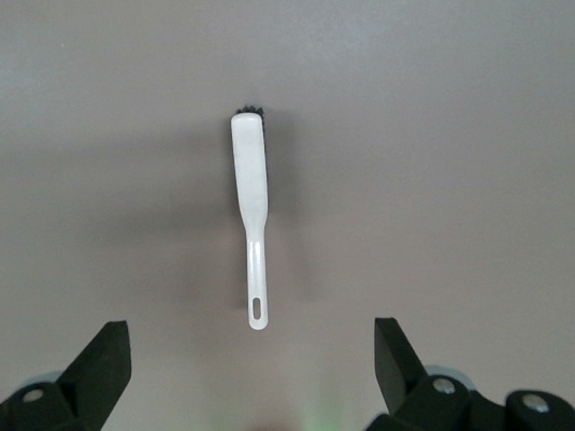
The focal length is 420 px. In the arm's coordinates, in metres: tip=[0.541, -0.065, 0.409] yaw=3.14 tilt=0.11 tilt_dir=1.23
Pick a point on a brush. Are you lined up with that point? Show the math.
Brush: pixel (247, 121)
Spot straight below the gripper: (279, 153)
Error right in the picture ≈ -0.037 m
Error up in the picture ≈ 0.047 m
Picture right, in the arm's axes = (cos(yaw), sin(yaw)) = (cos(3.14), sin(3.14)) = (-1.000, 0.002)
Picture up, in the arm's axes = (-sin(yaw), cos(yaw)) = (-0.002, -1.000)
Move = error right × picture right + error up × picture up = -0.037 × (-1.000, 0.002) + 0.047 × (-0.002, -1.000) = (0.037, -0.047) m
Goal = tip + move = (0.541, -0.065) + (0.037, -0.047) = (0.578, -0.112) m
Distance to move = √(0.037² + (-0.047)²) = 0.060 m
Lined up (within 0.02 m)? 0.060 ≥ 0.02, so no
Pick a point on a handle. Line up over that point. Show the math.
Handle: pixel (254, 245)
Spot straight below the gripper: (279, 153)
Error right in the picture ≈ -0.035 m
Error up in the picture ≈ -0.119 m
Picture right, in the arm's axes = (cos(yaw), sin(yaw)) = (cos(3.14), sin(3.14)) = (-1.000, 0.002)
Picture up, in the arm's axes = (-sin(yaw), cos(yaw)) = (-0.002, -1.000)
Move = error right × picture right + error up × picture up = -0.035 × (-1.000, 0.002) + (-0.119) × (-0.002, -1.000) = (0.035, 0.119) m
Goal = tip + move = (0.541, -0.065) + (0.035, 0.119) = (0.576, 0.054) m
Distance to move = √(0.035² + 0.119²) = 0.124 m
Lined up already (within 0.02 m)? 0.124 ≥ 0.02, so no
